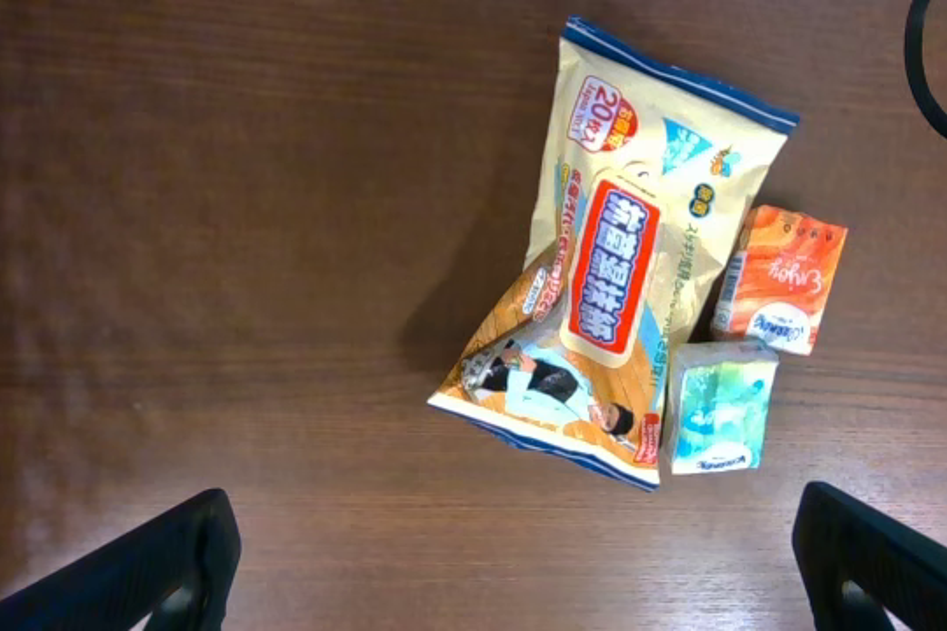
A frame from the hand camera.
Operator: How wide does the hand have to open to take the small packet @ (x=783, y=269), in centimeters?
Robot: 6 cm
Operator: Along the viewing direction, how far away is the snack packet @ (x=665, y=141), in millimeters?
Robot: 300 mm
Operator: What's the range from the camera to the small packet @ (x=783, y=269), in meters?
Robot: 0.31 m
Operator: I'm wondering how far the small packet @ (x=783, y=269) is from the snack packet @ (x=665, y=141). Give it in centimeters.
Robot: 10 cm
